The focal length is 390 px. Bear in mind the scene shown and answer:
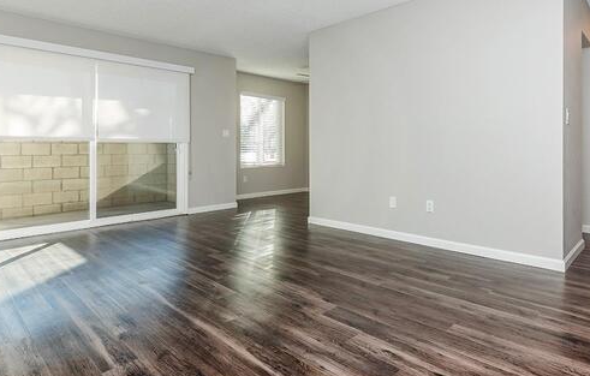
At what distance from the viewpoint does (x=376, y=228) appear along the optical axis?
4668mm

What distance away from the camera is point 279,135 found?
8885 mm

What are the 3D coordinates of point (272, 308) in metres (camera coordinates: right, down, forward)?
(-0.15, 0.79, 2.59)

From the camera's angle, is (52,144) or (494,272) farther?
(52,144)

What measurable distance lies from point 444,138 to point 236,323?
112 inches

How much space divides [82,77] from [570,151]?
563 cm

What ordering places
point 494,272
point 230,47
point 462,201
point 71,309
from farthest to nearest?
1. point 230,47
2. point 462,201
3. point 494,272
4. point 71,309

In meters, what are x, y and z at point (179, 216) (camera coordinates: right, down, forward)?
(-1.80, 0.44, 6.09)

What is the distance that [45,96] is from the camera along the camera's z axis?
4.77 metres

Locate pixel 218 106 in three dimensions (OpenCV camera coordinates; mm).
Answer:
(-1326, -1420, 6667)

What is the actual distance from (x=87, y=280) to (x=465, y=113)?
3.73 m

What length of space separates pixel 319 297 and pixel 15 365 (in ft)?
5.73

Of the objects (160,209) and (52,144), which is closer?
(52,144)

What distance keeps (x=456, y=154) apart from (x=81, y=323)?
138 inches

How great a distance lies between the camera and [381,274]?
327cm

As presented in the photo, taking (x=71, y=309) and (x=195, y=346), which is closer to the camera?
(x=195, y=346)

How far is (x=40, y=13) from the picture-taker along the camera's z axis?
451 cm

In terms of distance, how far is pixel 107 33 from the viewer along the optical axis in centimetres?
525

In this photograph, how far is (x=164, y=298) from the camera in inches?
109

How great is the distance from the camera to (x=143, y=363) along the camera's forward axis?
1.94 meters

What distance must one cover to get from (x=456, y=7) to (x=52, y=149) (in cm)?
505

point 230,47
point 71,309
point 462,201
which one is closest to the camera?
point 71,309

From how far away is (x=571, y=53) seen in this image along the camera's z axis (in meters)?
3.44
